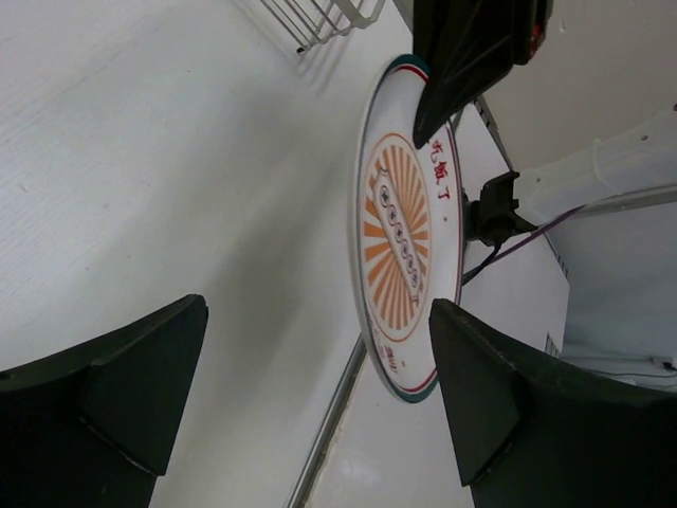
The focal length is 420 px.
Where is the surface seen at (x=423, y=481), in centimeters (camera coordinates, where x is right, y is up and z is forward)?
(12.5, -30.0, 55.5)

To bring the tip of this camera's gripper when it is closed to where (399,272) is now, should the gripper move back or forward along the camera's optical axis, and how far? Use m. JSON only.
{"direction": "forward", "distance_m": 0.075}

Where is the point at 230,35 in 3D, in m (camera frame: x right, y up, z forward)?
(-0.106, 0.235, 0.436)

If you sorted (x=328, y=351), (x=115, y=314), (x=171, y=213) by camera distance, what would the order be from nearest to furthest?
1. (x=115, y=314)
2. (x=171, y=213)
3. (x=328, y=351)

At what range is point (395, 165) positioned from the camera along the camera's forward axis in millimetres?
221

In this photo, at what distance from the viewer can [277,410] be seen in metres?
0.416

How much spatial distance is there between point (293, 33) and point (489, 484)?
525 millimetres

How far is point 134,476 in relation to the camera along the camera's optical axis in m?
0.099

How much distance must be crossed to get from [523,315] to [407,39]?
1.896 ft

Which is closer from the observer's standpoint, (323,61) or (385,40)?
(323,61)

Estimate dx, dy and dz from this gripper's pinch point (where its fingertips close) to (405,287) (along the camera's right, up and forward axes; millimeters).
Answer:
(47, 1, 81)

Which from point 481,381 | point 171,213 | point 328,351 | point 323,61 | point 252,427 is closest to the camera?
point 481,381

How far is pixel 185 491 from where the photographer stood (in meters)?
0.343

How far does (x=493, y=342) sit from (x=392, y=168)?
0.137m

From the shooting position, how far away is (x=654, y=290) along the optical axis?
1.072 m

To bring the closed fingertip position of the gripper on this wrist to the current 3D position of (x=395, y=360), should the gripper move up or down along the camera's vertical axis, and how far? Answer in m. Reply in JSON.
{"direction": "down", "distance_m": 0.032}

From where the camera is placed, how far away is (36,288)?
0.955 ft

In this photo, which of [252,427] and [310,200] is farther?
[310,200]

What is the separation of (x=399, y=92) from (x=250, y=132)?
0.262 metres

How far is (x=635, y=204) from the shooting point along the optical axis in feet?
2.573

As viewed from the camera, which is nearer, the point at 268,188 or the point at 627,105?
the point at 268,188

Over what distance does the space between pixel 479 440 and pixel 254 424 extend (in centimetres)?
33.8

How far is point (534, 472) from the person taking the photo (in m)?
0.071

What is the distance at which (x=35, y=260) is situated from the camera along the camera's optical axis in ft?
0.960

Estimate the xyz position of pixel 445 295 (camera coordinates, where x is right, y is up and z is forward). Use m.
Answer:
(0.076, -0.025, 0.276)

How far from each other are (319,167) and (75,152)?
26.2 centimetres

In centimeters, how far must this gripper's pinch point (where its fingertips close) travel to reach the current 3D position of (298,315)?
30.5
